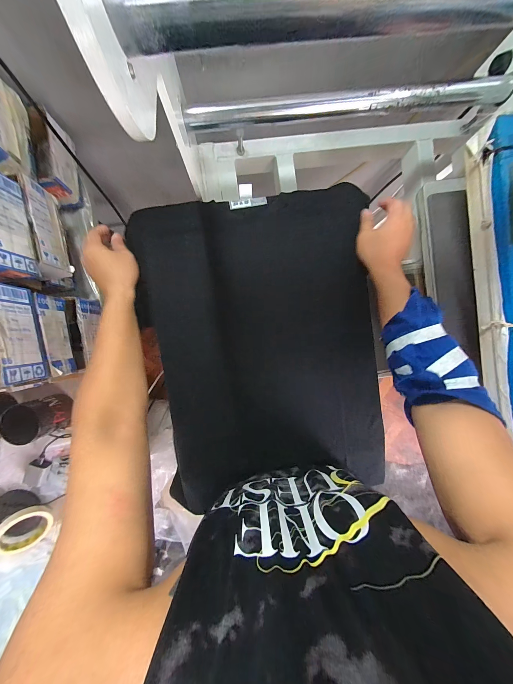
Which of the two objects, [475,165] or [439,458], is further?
[475,165]

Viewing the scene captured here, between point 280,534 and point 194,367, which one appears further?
point 194,367

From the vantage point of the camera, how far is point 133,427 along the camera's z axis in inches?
11.90

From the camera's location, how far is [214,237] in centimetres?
42.3

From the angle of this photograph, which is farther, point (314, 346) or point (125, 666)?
point (314, 346)

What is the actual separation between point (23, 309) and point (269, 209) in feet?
1.473

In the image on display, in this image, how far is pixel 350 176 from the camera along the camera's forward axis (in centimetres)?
86.4

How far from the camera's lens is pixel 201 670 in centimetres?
13.7

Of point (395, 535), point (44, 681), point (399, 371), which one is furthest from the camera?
point (399, 371)

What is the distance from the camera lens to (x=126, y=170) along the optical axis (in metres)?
0.630

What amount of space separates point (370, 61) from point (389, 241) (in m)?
0.391

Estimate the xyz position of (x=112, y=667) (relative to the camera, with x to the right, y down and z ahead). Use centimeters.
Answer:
(-8.7, 19.7, 13.8)

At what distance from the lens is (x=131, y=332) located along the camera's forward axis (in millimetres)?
364

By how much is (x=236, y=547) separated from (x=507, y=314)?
1.525 feet

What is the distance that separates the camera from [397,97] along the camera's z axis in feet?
1.246

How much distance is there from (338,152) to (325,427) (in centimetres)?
86.6

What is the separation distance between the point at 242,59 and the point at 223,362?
1.933 ft

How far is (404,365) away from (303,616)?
287 millimetres

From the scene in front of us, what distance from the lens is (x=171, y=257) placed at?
412 millimetres

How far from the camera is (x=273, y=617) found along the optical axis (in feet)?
0.521

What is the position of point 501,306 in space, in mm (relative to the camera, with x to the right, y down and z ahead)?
(363, -53, 338)

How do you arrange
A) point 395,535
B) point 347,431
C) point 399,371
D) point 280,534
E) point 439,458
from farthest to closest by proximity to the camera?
point 347,431
point 399,371
point 439,458
point 280,534
point 395,535

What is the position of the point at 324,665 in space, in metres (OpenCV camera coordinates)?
(0.039, 0.184, 0.130)
